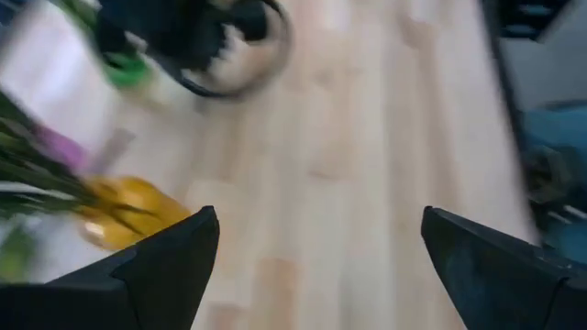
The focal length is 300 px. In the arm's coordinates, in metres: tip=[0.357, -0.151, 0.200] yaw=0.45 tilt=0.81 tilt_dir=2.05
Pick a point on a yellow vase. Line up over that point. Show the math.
Yellow vase: at (128, 213)
Where the gripper would land: (313, 279)
Error right in the image ~ -0.145 m
Error up in the image ~ 0.039 m
Image right, in the arm's axes = (cos(yaw), sin(yaw)) = (cos(0.45), sin(0.45)) = (0.900, 0.435)
Image up, in the arm's axes = (-sin(yaw), cos(yaw)) = (-0.435, 0.900)
Move = error right * image right + error up * image up = -0.145 * (0.900, 0.435) + 0.039 * (-0.435, 0.900) = (-0.147, -0.028) m
Goal = tip + move = (0.357, -0.151) + (-0.147, -0.028) = (0.210, -0.179) m
Length of the move = sqrt((-0.147)**2 + (-0.028)**2) = 0.150 m
Lined up already (within 0.02 m)? 0.150 >= 0.02, so no
